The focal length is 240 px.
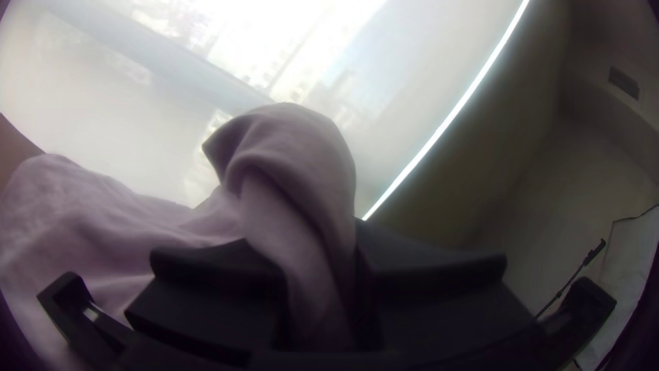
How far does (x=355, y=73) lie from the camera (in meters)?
0.462

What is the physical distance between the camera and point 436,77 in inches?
19.96

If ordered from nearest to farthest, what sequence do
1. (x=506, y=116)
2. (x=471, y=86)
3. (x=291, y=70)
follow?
(x=291, y=70)
(x=471, y=86)
(x=506, y=116)

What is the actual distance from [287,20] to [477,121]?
60.6cm

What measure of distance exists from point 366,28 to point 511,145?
795 mm

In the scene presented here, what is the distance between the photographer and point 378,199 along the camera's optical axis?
653 mm

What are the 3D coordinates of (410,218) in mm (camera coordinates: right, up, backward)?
(264, -200, -725)

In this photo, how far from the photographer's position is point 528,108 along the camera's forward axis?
70.5cm

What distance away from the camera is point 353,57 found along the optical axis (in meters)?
0.444

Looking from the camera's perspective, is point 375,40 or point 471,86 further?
point 471,86

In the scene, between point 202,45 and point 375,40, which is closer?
point 202,45

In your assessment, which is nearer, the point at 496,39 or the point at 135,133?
the point at 135,133

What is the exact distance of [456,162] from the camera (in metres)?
0.680

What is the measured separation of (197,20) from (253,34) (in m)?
0.114

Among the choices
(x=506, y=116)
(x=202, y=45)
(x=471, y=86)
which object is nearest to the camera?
(x=202, y=45)

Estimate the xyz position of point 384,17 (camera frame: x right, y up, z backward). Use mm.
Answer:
(109, 284, -409)

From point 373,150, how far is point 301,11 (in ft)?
1.167

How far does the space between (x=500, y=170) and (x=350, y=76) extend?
0.804m

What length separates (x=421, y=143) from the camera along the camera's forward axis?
0.595 m

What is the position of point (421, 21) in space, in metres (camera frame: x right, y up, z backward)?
(0.198, 0.297, -0.426)

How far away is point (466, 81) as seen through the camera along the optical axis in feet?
1.744

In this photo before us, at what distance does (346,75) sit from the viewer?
1.516 ft

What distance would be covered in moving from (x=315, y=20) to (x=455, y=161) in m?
0.577
